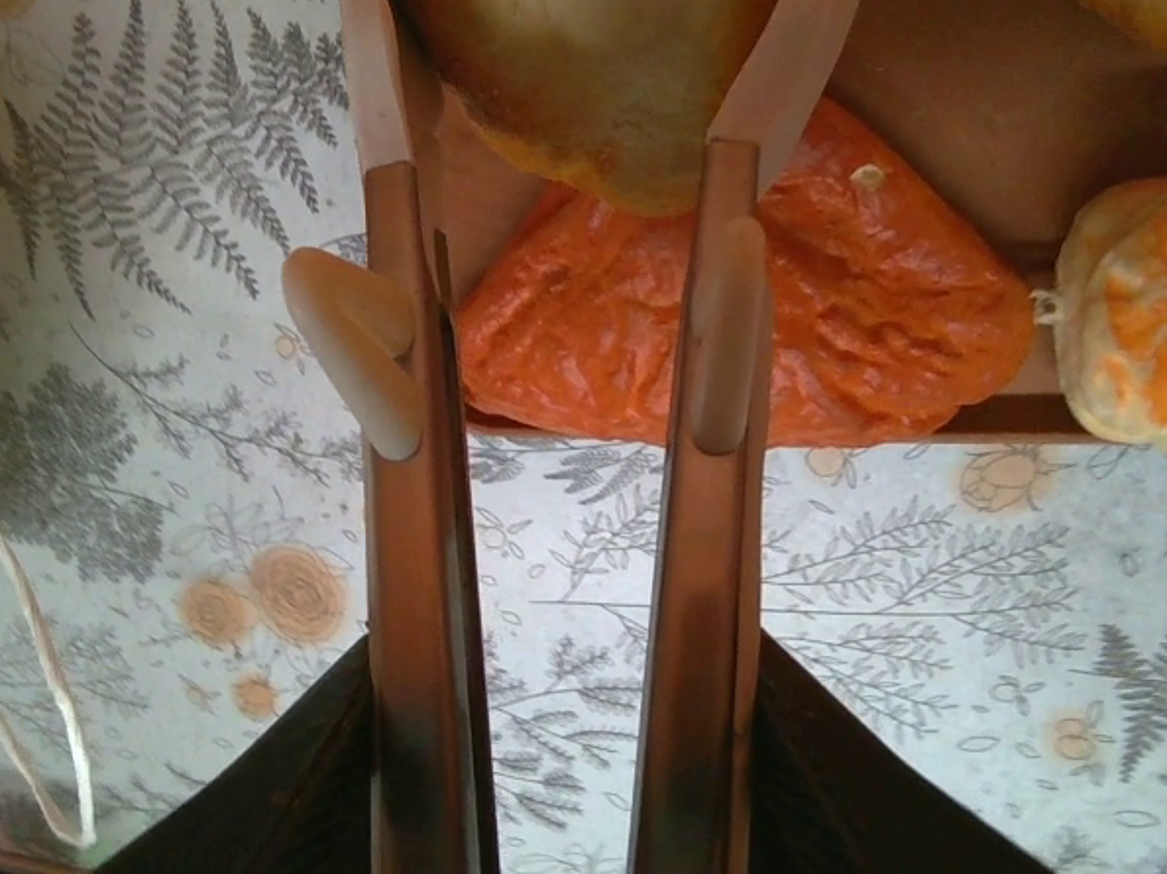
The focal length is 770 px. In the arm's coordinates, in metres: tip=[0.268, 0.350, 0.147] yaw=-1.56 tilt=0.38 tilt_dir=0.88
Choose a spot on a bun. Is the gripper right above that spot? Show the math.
Bun: at (592, 50)
Spot straight below the gripper: (557, 665)
Gap right in the image ≈ -0.002 m
Gap up in the image ≈ 0.078 m
Image right, in the arm's axes = (cos(yaw), sin(yaw)) = (cos(-1.56), sin(-1.56)) = (0.011, -1.000)
Image up, in the arm's axes = (-sin(yaw), cos(yaw)) = (1.000, 0.011)
Move = gap right · image right + gap up · image up = -0.002 · (0.011, -1.000) + 0.078 · (1.000, 0.011) = (0.078, 0.003) m
New position = tip + move = (0.268, 0.350) + (0.078, 0.003) = (0.346, 0.353) m
Length of the move = √(0.078² + 0.003²) = 0.078 m
Lined up (within 0.02 m)? 0.078 ≥ 0.02, so no
